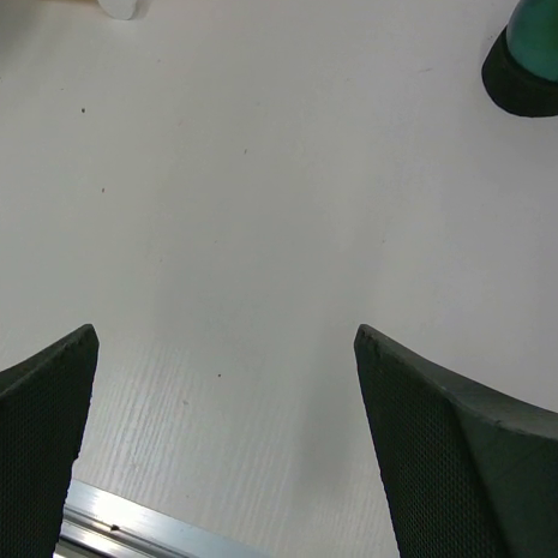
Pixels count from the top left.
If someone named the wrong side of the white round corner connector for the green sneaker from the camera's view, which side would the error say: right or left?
left
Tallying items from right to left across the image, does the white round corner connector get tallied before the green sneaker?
no
